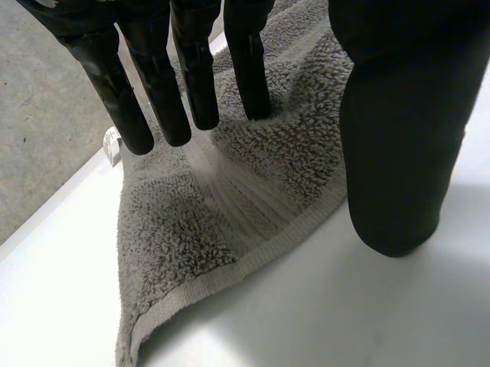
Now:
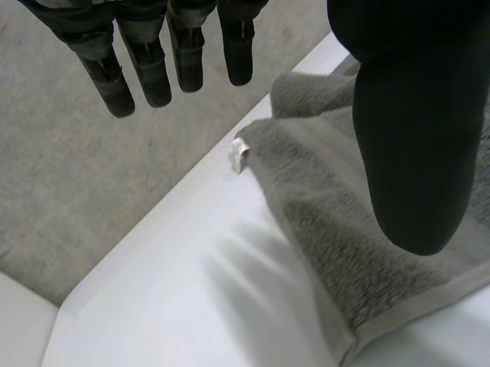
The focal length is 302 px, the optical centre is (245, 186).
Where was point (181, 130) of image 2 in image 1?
[65, 123]
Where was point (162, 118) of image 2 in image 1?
[39, 109]
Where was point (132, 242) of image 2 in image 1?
[1, 256]
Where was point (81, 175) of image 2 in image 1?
out of view
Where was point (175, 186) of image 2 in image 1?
[61, 187]
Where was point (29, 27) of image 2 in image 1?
out of view
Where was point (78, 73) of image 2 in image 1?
out of view
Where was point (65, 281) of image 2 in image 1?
out of view
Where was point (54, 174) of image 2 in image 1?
out of view
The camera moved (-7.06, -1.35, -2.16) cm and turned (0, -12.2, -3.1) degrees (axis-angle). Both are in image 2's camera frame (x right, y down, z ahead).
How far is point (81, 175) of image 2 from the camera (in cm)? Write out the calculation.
Match in image 1: out of view, so can't triangulate
Estimated depth ≈ 58.3 cm
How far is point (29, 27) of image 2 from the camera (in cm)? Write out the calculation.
Match in image 1: out of view, so can't triangulate
Estimated depth ≈ 52.1 cm
